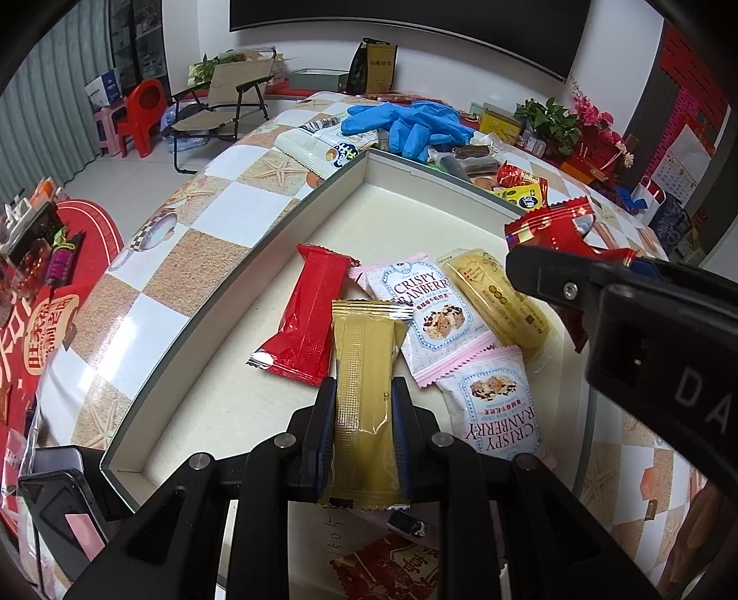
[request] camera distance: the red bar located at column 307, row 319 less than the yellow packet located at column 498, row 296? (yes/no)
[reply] yes
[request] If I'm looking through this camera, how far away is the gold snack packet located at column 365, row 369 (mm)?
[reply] 115mm or so.
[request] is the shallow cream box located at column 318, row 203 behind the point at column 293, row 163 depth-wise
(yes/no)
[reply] no
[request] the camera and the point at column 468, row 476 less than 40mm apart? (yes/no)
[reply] no
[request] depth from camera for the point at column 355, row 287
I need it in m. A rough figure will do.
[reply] Estimated at 0.16m.
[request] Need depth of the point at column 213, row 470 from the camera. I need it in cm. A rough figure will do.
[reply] Roughly 6cm.
